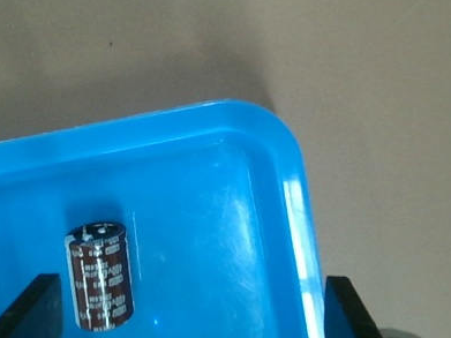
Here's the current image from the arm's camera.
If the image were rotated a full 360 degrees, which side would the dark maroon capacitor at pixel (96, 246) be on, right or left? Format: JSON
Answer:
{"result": "left"}
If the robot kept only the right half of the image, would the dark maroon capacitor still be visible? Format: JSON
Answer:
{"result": "no"}
